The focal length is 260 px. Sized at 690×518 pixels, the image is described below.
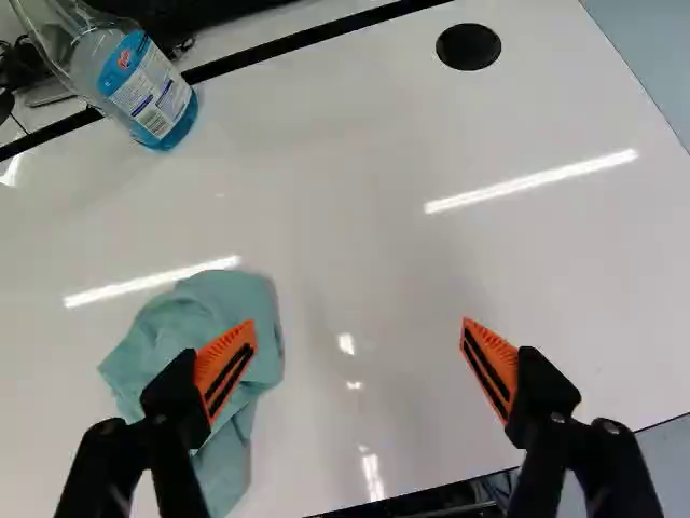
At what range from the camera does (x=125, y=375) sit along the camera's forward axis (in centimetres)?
27.2

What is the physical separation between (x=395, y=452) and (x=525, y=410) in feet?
0.63

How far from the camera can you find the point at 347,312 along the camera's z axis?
0.961 ft

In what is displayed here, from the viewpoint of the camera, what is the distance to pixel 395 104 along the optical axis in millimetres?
352

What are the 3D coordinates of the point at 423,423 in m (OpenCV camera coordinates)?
(0.069, 0.157, 0.259)

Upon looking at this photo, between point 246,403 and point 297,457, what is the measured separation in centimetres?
7.7

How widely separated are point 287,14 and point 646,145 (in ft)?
1.79

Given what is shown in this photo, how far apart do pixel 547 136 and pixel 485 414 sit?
0.34 meters

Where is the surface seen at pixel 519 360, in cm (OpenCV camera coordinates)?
(7.8, 4.4, 12.2)

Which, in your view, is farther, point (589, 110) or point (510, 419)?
point (589, 110)

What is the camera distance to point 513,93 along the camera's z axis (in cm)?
33.5

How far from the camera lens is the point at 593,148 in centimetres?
30.6

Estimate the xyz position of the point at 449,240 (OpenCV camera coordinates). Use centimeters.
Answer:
(11.0, -3.4, 30.0)

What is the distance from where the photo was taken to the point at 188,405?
11.0cm

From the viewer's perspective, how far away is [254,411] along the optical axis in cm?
27.8

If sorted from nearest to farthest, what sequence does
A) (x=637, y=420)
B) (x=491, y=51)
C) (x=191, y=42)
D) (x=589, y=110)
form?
1. (x=637, y=420)
2. (x=589, y=110)
3. (x=491, y=51)
4. (x=191, y=42)

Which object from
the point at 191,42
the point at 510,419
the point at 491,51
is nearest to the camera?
the point at 510,419

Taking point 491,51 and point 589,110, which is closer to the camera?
point 589,110

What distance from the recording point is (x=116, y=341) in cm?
31.5

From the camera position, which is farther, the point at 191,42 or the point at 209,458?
the point at 191,42

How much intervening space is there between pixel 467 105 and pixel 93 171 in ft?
1.83

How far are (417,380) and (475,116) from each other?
337mm

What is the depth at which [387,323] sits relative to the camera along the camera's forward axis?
28.5cm
